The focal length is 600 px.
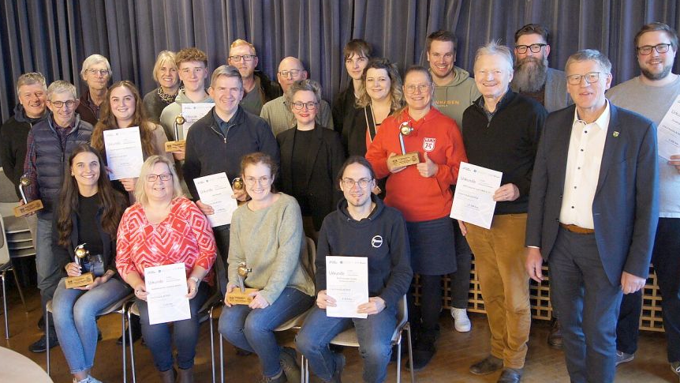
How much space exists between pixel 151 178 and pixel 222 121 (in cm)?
56

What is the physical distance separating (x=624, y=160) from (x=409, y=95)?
1.14 m

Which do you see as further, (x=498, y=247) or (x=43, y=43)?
(x=43, y=43)

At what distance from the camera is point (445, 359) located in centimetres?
363

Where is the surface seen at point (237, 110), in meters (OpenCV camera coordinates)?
(-0.62, -0.49, 3.57)

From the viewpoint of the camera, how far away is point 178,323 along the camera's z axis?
3206mm

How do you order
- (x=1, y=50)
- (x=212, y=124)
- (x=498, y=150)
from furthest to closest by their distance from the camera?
(x=1, y=50) → (x=212, y=124) → (x=498, y=150)

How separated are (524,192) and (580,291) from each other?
544mm

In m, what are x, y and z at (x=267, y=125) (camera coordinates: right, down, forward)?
(-0.44, -0.40, 3.61)

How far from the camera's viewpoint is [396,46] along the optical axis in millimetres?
4204

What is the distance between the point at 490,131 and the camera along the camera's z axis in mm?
3001

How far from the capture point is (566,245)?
268 centimetres

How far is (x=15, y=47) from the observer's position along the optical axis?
5.16 meters

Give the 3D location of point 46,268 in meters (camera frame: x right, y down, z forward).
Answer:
(-1.85, 0.49, 3.75)

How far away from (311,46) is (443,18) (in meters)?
1.00

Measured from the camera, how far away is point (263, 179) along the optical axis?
315 centimetres

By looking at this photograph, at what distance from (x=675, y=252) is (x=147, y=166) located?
9.28 feet

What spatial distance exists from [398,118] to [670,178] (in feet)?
4.59

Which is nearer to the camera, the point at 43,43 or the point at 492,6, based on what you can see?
the point at 492,6

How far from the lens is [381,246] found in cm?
302

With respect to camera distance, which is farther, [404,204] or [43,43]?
[43,43]

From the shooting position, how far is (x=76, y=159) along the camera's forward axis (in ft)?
11.2

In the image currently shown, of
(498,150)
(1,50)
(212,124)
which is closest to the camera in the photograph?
(498,150)
